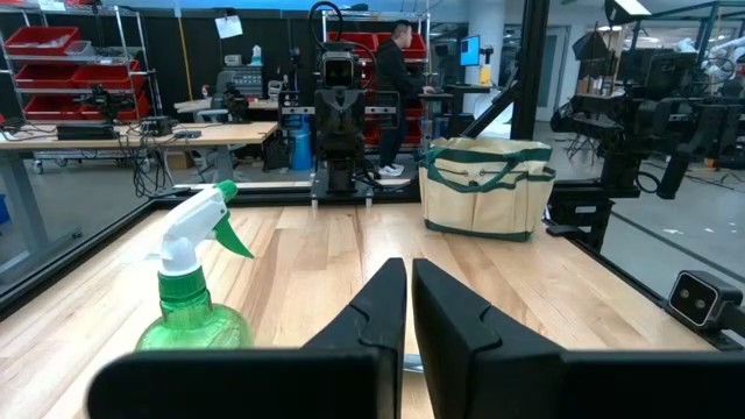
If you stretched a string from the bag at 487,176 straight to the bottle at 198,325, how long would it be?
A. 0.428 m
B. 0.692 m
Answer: A.
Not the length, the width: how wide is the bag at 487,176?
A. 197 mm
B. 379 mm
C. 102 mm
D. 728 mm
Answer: A.
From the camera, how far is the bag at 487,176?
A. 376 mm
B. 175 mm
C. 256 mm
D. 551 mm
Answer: D.
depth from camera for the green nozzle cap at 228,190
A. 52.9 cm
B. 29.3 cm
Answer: B.
